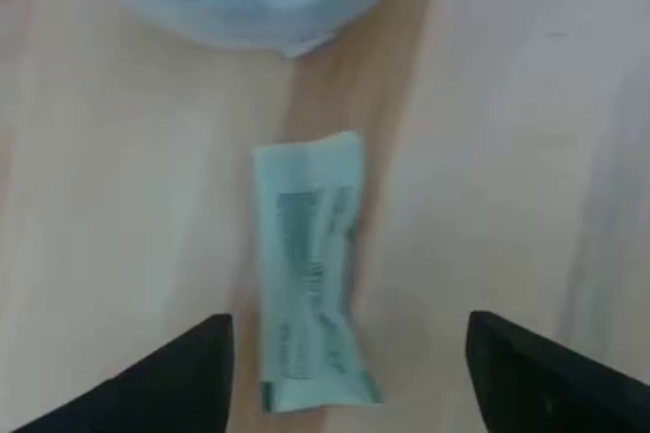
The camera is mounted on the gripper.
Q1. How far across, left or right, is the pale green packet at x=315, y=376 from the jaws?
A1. left by 0.8 cm

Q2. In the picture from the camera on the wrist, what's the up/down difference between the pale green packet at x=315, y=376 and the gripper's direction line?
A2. down by 1.2 cm

